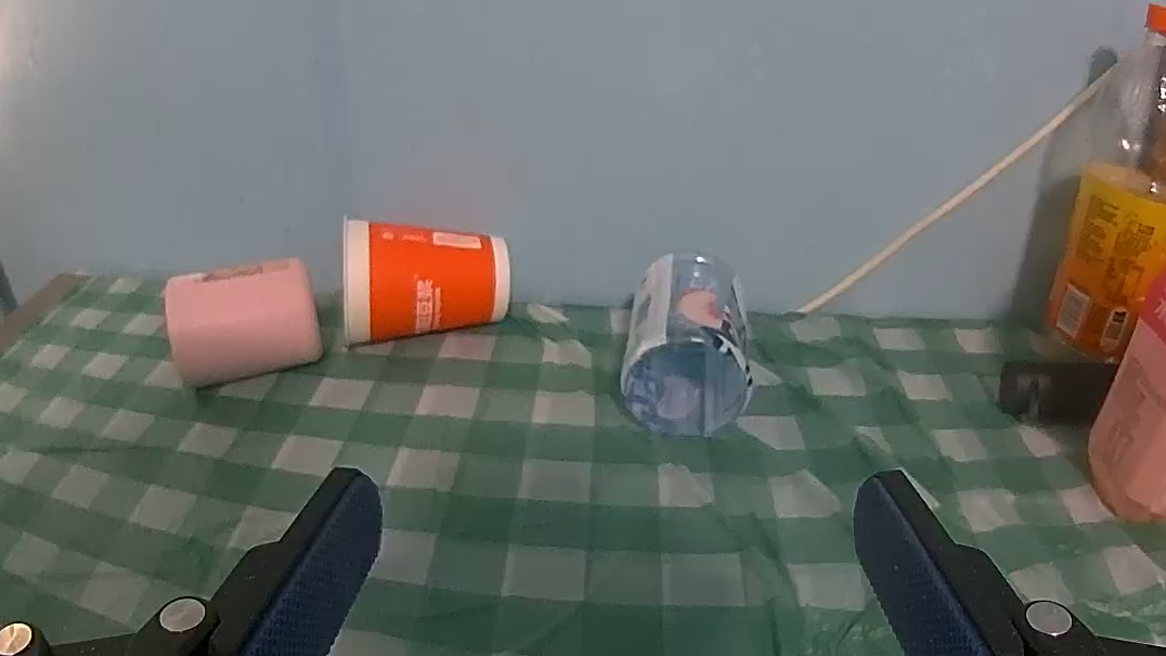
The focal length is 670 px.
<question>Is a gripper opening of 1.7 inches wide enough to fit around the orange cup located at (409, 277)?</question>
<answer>no</answer>
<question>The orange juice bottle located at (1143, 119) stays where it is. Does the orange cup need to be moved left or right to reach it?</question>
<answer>right</answer>
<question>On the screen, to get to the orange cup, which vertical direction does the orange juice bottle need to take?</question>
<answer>down</answer>
